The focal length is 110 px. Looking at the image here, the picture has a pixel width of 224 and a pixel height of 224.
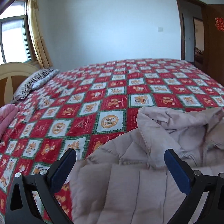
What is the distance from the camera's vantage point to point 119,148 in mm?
201

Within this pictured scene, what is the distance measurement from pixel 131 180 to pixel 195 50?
4.510 m

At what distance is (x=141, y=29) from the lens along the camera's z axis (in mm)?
1399

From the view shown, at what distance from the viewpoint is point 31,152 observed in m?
0.266

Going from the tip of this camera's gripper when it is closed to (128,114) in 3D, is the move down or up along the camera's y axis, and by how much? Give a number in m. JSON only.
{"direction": "up", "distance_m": 0.034}

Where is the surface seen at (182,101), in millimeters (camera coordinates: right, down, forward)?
(255, -42, 324)

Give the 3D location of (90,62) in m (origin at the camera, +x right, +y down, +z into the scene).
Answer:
(-0.423, -0.956, 1.842)

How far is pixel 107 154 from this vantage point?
0.191 metres

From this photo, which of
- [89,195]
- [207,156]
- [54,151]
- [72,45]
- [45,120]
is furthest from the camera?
[72,45]

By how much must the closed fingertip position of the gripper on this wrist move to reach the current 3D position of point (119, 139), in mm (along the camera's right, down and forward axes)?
(6, 17, 95)

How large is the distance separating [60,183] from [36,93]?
1005 mm

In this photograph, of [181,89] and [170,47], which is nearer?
[181,89]

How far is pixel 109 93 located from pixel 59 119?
23.1 cm

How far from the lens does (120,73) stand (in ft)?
2.132

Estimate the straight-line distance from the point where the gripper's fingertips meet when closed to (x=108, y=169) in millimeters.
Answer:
64

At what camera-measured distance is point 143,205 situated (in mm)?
101

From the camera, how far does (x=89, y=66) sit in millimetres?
1070

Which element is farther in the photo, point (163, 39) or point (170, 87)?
point (163, 39)

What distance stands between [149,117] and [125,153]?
8.0 cm

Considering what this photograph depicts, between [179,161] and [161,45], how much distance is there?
213.2 centimetres

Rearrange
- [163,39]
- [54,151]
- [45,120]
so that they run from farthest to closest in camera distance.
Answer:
[163,39], [45,120], [54,151]

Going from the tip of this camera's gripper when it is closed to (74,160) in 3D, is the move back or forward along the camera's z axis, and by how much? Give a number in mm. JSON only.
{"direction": "back", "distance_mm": 29}

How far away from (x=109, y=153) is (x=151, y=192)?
0.108 m

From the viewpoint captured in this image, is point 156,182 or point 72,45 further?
point 72,45

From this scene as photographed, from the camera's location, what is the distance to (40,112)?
44.8 cm

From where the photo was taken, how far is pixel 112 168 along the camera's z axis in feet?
0.528

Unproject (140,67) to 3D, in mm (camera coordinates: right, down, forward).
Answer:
(207, -344, 739)
